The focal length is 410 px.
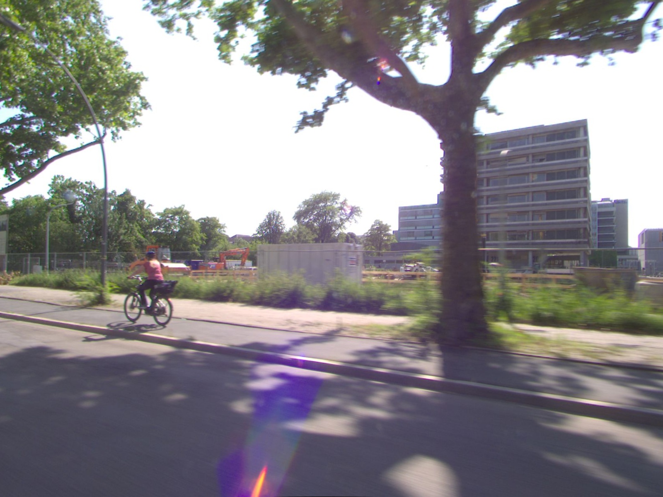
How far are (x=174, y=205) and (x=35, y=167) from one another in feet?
139

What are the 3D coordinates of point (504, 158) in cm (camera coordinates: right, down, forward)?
(495, -248, 1185)

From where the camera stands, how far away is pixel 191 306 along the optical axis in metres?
13.0

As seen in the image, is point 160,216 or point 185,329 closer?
point 185,329

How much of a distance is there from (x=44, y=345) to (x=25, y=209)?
163 feet

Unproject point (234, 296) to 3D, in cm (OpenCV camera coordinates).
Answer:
(-361, 173, 1499)

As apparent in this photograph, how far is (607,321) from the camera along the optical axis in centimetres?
942

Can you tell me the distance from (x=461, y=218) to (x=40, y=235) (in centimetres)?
5246

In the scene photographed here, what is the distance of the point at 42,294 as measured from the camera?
1626 cm

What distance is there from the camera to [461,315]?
7.61 meters

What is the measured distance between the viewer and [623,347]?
7272 mm

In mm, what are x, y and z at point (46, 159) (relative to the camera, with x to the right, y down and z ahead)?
(-16798, -5056, 23669)

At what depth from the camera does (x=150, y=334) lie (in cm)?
845

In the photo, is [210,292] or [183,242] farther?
[183,242]

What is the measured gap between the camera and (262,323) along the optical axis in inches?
388

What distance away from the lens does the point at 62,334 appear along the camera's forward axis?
28.6 feet

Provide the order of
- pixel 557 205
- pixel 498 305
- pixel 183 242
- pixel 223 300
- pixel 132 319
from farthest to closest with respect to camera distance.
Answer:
pixel 557 205 > pixel 183 242 > pixel 223 300 > pixel 498 305 > pixel 132 319

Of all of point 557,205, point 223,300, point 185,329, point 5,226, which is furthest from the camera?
point 557,205

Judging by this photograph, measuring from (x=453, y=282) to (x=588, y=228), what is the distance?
8196cm

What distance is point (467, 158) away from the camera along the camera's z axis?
8.01 metres

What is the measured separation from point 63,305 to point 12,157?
13561 mm

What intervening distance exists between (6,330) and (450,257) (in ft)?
32.1

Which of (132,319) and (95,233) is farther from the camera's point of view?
(95,233)
